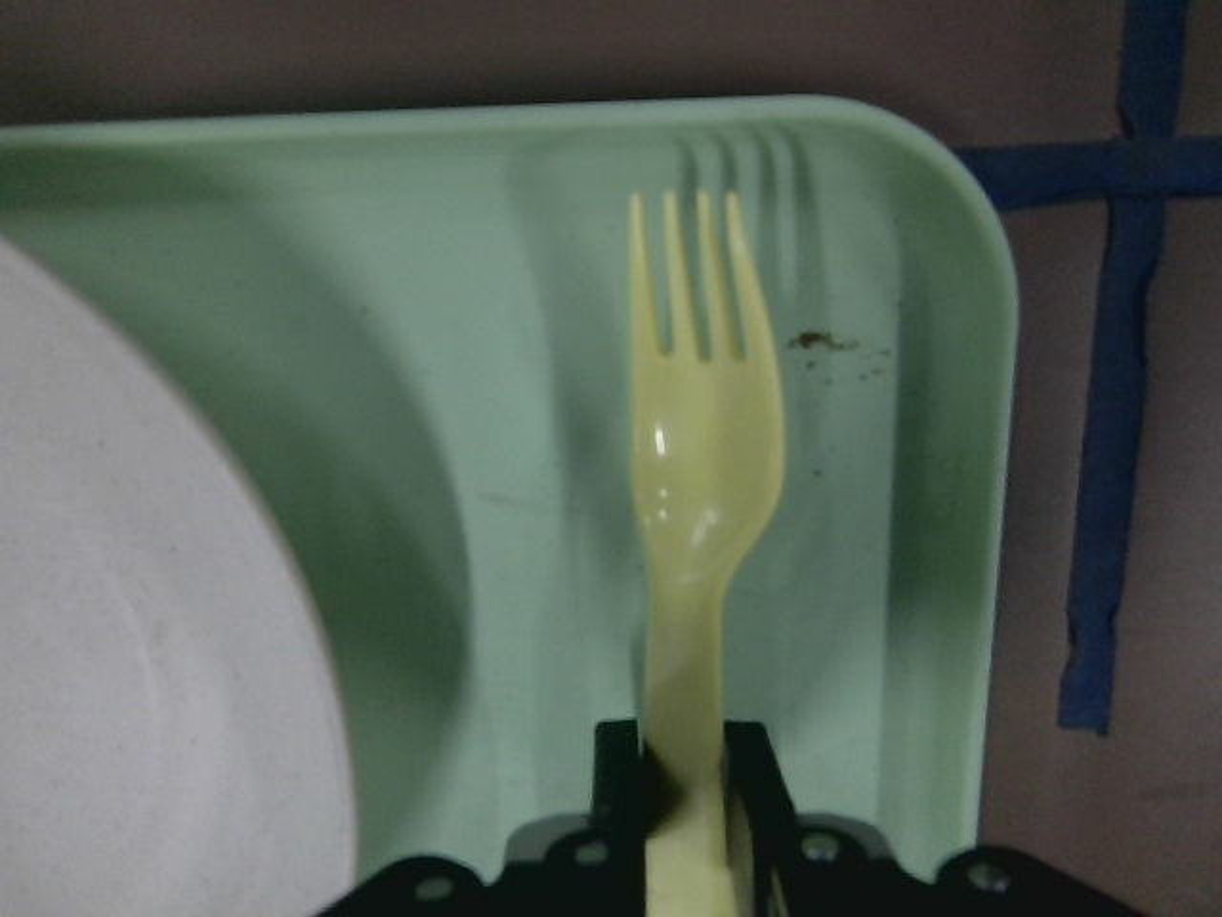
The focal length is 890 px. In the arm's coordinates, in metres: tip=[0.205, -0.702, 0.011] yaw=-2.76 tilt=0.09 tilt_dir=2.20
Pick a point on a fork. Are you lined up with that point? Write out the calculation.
Fork: pixel (707, 390)
Spot straight below the gripper: (681, 780)
Error right in the picture ~ 0.004 m
Error up in the picture ~ 0.071 m
Picture right, in the arm's axes = (cos(yaw), sin(yaw)) = (cos(-2.76), sin(-2.76)) = (-0.928, -0.372)
Picture up, in the arm's axes = (-sin(yaw), cos(yaw)) = (0.372, -0.928)
Move = error right * picture right + error up * picture up = 0.004 * (-0.928, -0.372) + 0.071 * (0.372, -0.928) = (0.023, -0.067) m
New position = tip + move = (0.205, -0.702) + (0.023, -0.067) = (0.228, -0.769) m
Length of the move = sqrt(0.023**2 + (-0.067)**2) = 0.071 m
Lined up (within 0.02 m)? 0.071 >= 0.02, so no
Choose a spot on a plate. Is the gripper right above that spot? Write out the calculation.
Plate: pixel (176, 778)
Spot straight below the gripper: (681, 780)
Error right in the picture ~ -0.092 m
Error up in the picture ~ 0.001 m
Picture right, in the arm's axes = (cos(yaw), sin(yaw)) = (cos(-2.76), sin(-2.76)) = (-0.928, -0.372)
Picture up, in the arm's axes = (-sin(yaw), cos(yaw)) = (0.372, -0.928)
Move = error right * picture right + error up * picture up = -0.092 * (-0.928, -0.372) + 0.001 * (0.372, -0.928) = (0.086, 0.033) m
New position = tip + move = (0.205, -0.702) + (0.086, 0.033) = (0.291, -0.669) m
Length of the move = sqrt(0.086**2 + 0.033**2) = 0.092 m
Lined up (within 0.02 m)? 0.092 >= 0.02, so no
